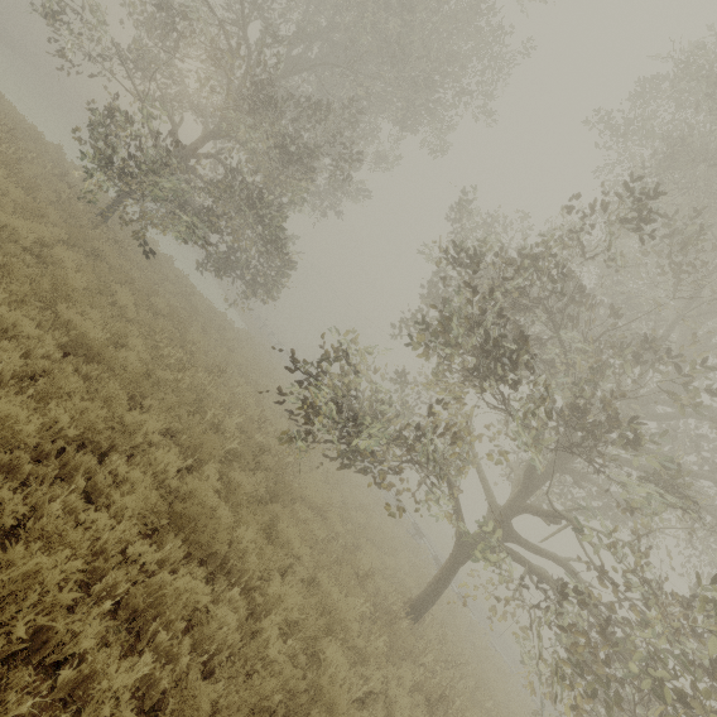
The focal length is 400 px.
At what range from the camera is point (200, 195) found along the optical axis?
41.4ft

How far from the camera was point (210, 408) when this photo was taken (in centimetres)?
893

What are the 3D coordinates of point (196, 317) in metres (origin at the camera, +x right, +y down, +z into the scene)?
(-6.55, -1.66, 15.94)

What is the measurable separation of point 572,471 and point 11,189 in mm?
14869

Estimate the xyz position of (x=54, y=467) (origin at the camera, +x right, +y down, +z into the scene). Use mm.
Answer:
(-3353, 1199, 4370)

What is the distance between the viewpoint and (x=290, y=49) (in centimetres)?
1493

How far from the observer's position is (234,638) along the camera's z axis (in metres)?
4.40

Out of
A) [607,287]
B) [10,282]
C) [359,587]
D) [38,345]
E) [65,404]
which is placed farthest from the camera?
[607,287]

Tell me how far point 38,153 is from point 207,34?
683 cm

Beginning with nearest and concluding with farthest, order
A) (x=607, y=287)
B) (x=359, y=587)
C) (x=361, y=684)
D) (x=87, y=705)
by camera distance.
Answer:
(x=87, y=705), (x=361, y=684), (x=359, y=587), (x=607, y=287)

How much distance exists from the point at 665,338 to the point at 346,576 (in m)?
8.85

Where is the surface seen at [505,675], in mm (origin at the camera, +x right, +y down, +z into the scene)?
(4924, 10697, 14184)

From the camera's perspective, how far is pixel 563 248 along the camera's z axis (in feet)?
23.9

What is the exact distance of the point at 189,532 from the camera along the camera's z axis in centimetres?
510

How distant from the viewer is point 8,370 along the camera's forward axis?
449 cm

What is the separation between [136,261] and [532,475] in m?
14.5

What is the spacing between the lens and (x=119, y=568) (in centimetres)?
417

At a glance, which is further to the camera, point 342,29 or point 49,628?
point 342,29

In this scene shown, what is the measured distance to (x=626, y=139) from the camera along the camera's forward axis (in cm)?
1117

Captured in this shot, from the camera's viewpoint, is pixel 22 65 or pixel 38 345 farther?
pixel 22 65

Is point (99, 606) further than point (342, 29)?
No

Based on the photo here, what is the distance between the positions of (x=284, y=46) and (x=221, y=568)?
46.0 feet

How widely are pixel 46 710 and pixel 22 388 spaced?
142 inches
